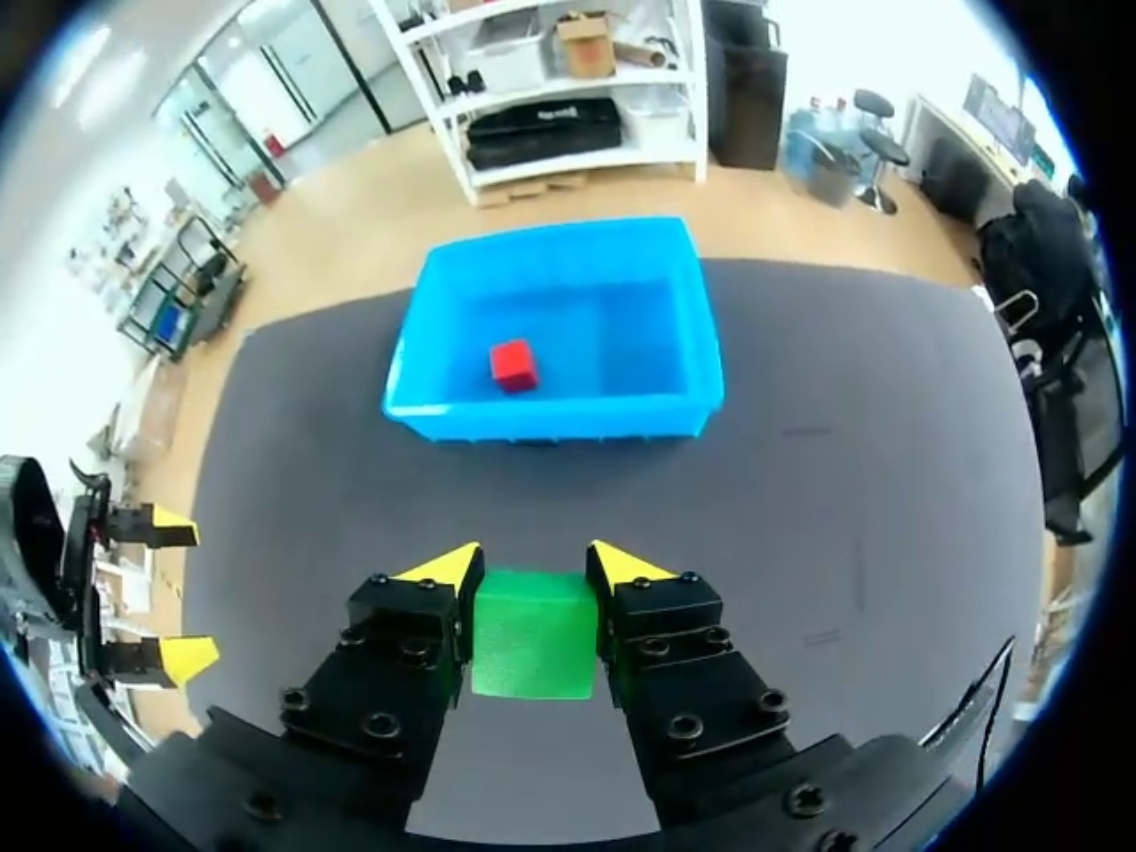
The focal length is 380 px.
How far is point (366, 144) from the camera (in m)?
2.519
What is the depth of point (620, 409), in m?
0.213
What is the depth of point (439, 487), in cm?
29.4
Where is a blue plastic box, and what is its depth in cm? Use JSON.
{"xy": [551, 419], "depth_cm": 23.9}
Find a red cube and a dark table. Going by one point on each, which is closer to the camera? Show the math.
Red cube: at (513, 364), depth ≈ 28.6 cm
Dark table: at (852, 533), depth ≈ 20.3 cm
Depths: 20.3 < 28.6
Answer: dark table
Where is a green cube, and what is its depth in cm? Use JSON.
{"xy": [533, 634], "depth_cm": 8.7}
